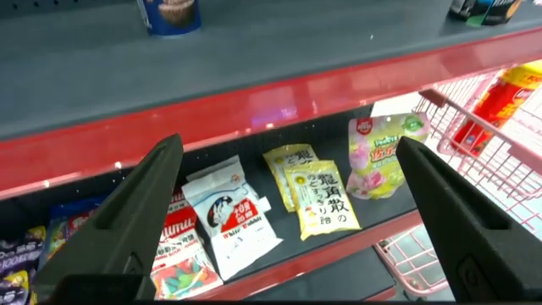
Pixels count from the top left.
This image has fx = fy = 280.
Q: Is the white candy bag seen at (x=218, y=194) small enough across to fit a 200 millimeters opening? Yes or no?
A: Yes.
Q: Tell me the actual length of the white candy bag seen at (x=218, y=194). Give it in mm.
A: 209 millimeters.
Q: checking depth order, the white candy bag seen at (x=218, y=194) or the red shelf lip seen at (x=52, y=158) nearer the camera?
A: It looks like the red shelf lip is nearer.
